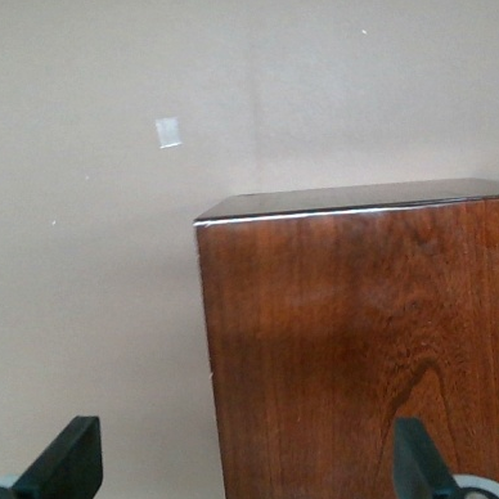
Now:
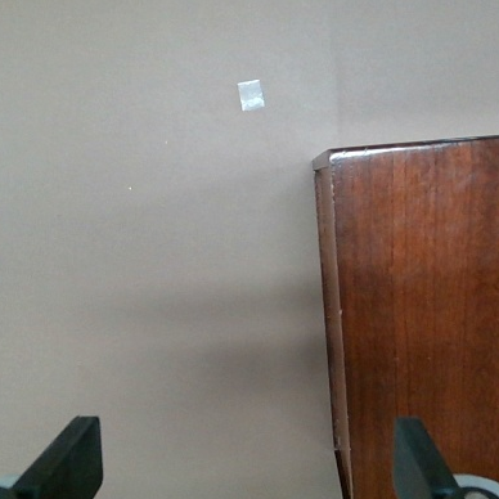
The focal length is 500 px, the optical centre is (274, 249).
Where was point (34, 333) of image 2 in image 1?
out of view
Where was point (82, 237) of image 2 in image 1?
[9, 269]
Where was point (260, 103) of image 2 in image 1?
[177, 140]
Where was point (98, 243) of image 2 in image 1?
[24, 275]
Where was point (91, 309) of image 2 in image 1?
[20, 338]
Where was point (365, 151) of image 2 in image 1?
[230, 220]
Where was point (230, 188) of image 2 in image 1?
[151, 223]
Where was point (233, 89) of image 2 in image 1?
[152, 126]
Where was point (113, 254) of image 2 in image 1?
[39, 285]
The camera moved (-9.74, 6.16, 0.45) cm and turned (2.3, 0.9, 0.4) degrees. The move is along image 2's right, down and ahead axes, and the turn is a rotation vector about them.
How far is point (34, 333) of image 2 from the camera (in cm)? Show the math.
In image 1: out of view, so can't triangulate
Depth ≈ 57.2 cm
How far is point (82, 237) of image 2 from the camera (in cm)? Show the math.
In image 1: (9, 269)
Lens distortion: small
Corrected for the turn = (9, 269) rotated by (-2.3, -0.9, -0.4) degrees = (-2, 291)
Disparity in x = -2 − 82 = -84 px
Pixels from centre = -2 − 274 = -276 px
Depth = (focal length × move right − pixels from centre × move ahead) ÷ disparity = (500 × (-9.74) − (-276) × 0.45) ÷ (-84) = (-4870 − (-124.2)) ÷ (-84) = -4745.8 ÷ (-84) = 56.5 cm
